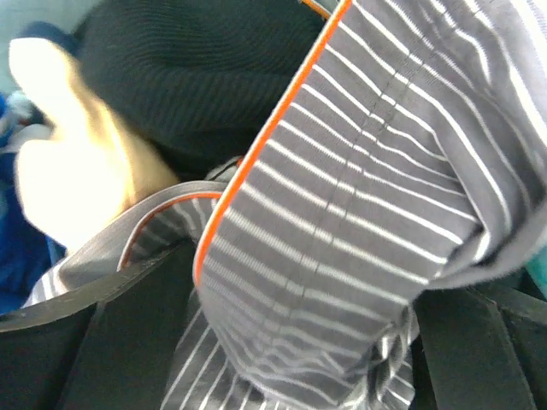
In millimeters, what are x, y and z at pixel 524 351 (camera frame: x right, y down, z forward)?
(49, 28, 67)

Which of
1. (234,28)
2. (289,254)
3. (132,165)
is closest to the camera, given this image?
(289,254)

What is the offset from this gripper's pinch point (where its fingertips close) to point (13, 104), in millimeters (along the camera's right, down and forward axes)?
(-120, -61, 16)

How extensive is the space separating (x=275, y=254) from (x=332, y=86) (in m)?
0.042

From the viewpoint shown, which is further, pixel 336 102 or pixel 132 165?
pixel 132 165

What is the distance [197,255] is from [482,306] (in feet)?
0.237

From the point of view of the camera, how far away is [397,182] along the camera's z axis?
83 millimetres

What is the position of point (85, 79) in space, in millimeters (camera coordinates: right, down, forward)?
(-56, -38, 116)

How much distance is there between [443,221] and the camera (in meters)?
0.081

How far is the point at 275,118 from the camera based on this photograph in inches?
3.44

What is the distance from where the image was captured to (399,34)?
0.258 feet

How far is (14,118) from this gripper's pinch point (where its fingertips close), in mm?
136

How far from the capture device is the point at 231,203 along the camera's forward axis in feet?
0.304

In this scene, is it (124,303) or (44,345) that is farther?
(124,303)

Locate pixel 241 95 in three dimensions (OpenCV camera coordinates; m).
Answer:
(-0.008, -0.029, 0.099)

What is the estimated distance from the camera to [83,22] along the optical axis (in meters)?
0.134

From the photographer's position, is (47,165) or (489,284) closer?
(489,284)

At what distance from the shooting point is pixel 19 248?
154 millimetres

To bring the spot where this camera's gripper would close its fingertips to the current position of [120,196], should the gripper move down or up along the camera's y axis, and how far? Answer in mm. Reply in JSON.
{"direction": "up", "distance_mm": 22}

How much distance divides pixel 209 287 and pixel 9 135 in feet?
0.416

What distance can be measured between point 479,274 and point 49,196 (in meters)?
0.138

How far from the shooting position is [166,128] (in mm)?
103

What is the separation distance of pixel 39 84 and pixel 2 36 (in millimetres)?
25

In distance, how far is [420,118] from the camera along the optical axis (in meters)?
0.080

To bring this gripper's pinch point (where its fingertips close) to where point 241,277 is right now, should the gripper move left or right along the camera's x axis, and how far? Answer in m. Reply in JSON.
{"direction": "left", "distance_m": 0.019}

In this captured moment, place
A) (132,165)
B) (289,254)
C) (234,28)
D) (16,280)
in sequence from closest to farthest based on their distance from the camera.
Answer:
1. (289,254)
2. (234,28)
3. (132,165)
4. (16,280)
